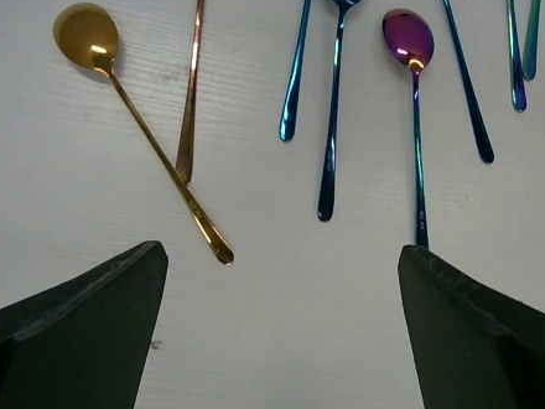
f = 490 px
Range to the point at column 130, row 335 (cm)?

In this image, the depth of the point at column 130, row 335 is roughly 12.4 cm.

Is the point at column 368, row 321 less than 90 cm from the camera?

yes

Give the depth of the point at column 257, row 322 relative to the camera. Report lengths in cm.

Seen from the camera, the point at column 257, row 322 lies at a depth of 34.6 cm.

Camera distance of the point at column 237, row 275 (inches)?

In camera coordinates, the point at column 237, row 275 has a depth of 13.6 in.

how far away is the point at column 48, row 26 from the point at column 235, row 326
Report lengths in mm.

A string stretched from the point at column 235, row 326 to the point at column 48, row 26 would measure 241 mm.

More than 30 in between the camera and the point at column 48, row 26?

no

